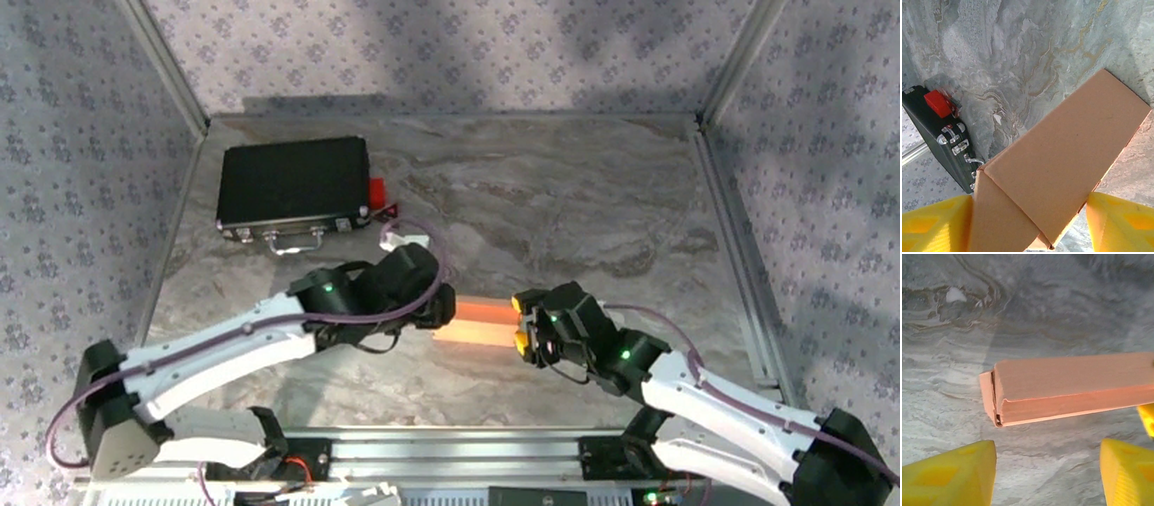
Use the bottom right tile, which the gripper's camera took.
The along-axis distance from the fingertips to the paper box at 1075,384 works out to 6.9cm.
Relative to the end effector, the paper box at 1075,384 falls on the right.
